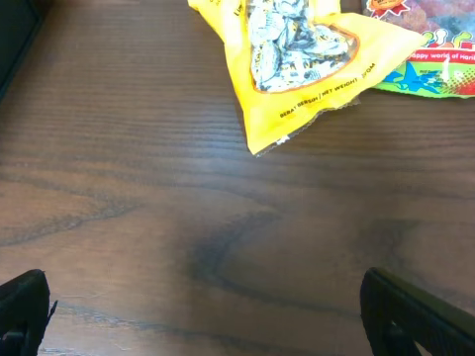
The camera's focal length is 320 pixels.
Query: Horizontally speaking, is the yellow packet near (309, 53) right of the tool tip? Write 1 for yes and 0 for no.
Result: 1
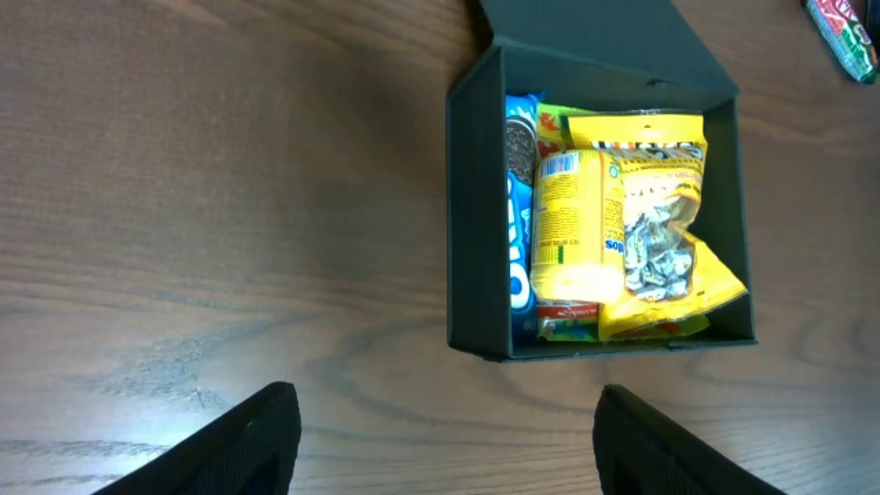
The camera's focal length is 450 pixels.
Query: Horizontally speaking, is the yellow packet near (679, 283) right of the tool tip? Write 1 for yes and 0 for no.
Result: 1
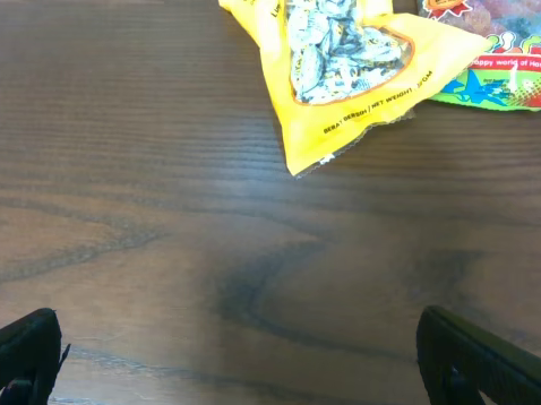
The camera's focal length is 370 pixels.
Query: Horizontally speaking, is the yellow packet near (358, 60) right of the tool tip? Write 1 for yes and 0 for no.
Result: 1
